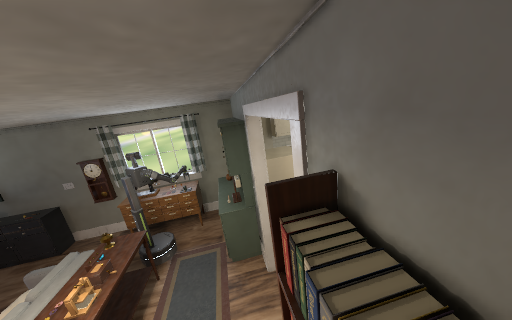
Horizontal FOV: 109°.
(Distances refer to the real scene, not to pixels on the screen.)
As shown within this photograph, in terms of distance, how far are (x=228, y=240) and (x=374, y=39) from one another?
2.642 metres

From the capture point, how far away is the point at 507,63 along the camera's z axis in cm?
17.9

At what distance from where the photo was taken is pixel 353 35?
35.7cm

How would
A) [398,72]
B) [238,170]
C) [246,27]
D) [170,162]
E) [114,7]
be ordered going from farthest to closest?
[170,162], [238,170], [246,27], [114,7], [398,72]

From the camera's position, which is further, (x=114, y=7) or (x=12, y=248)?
(x=12, y=248)

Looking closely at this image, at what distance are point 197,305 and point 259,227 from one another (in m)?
1.146

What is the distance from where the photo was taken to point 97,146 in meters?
3.369

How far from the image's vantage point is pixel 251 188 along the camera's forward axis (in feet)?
7.882

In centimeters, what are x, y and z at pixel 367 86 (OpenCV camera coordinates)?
(21.1, -13.9, 34.7)

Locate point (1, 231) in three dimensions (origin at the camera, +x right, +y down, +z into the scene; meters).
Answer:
(-4.196, 1.179, 3.017)

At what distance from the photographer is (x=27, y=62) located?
542 millimetres

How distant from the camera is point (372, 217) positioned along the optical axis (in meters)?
0.397

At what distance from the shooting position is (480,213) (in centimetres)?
22.0

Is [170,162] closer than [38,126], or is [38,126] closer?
[38,126]

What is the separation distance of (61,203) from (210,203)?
275.9cm

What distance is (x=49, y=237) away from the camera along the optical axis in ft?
10.491

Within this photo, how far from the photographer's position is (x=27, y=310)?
1497mm

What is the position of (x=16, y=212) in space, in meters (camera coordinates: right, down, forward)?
(-4.414, 0.968, 3.373)

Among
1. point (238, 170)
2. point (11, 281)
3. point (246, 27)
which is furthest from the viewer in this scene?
point (11, 281)

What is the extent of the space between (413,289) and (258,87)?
114.2 cm

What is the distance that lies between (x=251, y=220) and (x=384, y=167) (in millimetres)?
2348

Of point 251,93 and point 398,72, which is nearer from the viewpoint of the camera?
point 398,72

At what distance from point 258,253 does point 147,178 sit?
193.4cm
